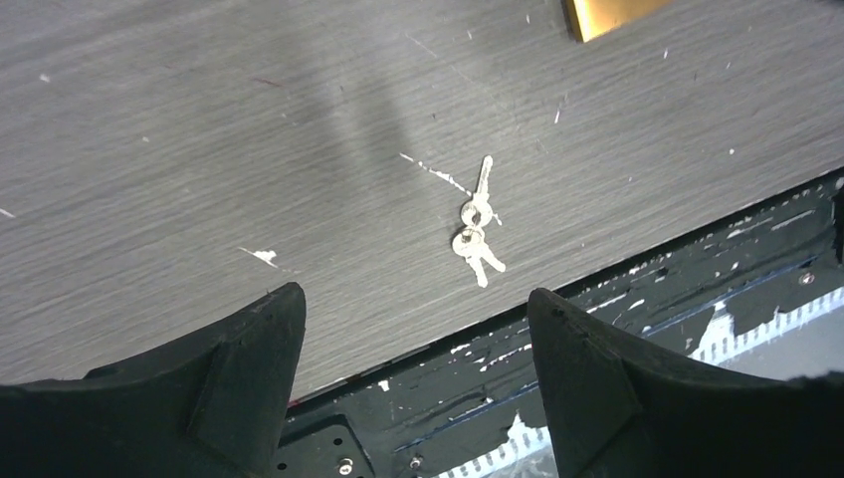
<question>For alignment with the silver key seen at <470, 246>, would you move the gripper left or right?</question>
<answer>Right, I think.</answer>
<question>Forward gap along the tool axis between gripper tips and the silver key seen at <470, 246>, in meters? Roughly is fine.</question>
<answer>About 0.09 m along the axis.</answer>
